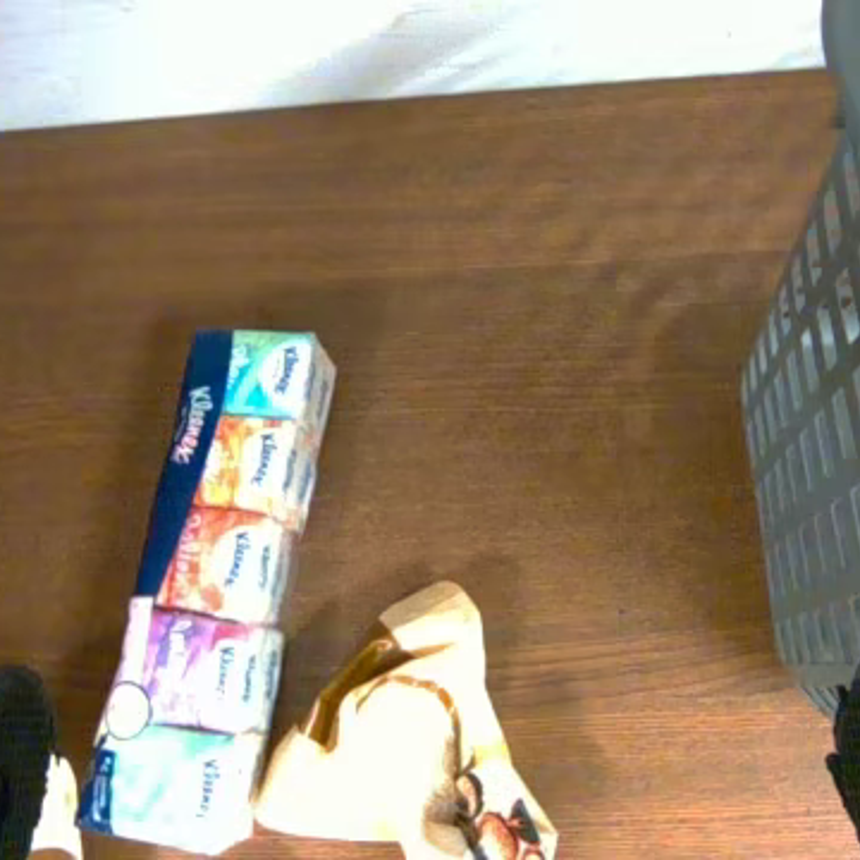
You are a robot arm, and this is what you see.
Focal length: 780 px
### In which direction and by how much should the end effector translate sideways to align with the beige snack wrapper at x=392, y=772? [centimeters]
left: 4 centimeters

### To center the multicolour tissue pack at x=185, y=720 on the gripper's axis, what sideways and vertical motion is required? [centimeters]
left: 14 centimeters and down: 22 centimeters

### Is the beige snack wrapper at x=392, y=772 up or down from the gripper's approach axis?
down

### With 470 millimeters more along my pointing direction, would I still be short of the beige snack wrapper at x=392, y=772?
no

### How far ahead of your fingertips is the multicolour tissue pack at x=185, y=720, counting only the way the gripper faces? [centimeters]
20 centimeters

